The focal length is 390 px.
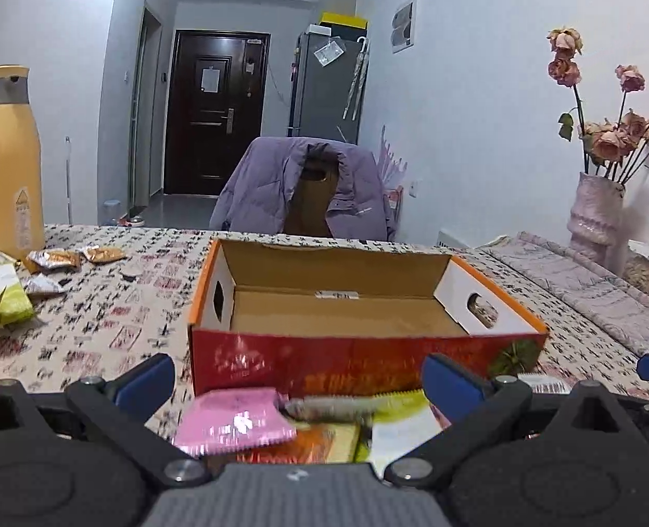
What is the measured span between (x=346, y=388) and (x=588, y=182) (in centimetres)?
77.1

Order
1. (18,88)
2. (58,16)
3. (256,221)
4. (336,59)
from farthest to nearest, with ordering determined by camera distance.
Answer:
(336,59)
(58,16)
(256,221)
(18,88)

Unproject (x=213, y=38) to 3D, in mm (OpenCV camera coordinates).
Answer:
(-1315, -2749, 4028)

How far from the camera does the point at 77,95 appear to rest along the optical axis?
6.956ft

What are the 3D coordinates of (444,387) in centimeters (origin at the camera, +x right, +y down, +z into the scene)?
(4.1, 4.1, 12.2)

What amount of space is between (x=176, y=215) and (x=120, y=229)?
3.128 meters

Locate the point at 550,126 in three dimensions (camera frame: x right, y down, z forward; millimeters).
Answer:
(722, -428, 1030)

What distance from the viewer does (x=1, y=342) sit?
0.943 feet

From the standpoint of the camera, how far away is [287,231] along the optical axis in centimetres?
133.0

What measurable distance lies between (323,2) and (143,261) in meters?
3.767

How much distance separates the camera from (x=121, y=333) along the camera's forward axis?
0.355 metres

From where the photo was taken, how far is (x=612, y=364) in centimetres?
40.5

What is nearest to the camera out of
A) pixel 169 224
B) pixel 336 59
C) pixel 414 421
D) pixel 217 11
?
pixel 414 421

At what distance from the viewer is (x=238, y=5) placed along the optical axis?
12.719 feet

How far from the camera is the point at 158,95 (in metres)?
3.827

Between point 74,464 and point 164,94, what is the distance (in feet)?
15.995

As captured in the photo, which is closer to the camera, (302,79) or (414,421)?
(414,421)

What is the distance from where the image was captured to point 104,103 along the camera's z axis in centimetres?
230.0

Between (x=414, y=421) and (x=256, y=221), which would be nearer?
(x=414, y=421)

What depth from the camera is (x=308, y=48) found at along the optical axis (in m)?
2.787

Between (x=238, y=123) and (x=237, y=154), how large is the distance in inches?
15.24

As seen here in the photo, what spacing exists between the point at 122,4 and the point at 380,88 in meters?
2.059

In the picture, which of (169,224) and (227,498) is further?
(169,224)
